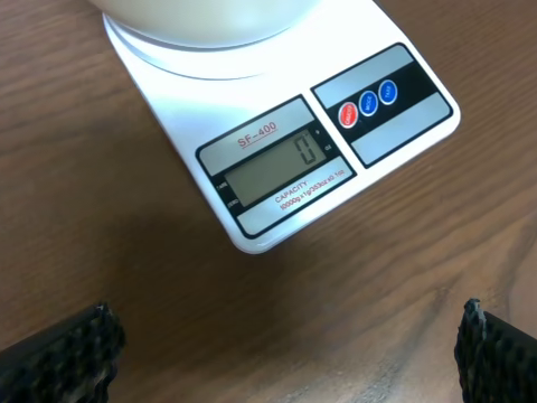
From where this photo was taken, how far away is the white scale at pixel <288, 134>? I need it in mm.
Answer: Around 195 millimeters.
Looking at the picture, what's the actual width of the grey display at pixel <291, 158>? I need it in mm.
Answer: Around 19 millimeters.
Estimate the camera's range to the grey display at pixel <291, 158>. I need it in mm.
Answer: Around 192 millimeters.
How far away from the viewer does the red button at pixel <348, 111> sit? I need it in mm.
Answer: Around 202 millimeters.
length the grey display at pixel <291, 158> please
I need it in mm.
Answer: Around 51 millimeters.
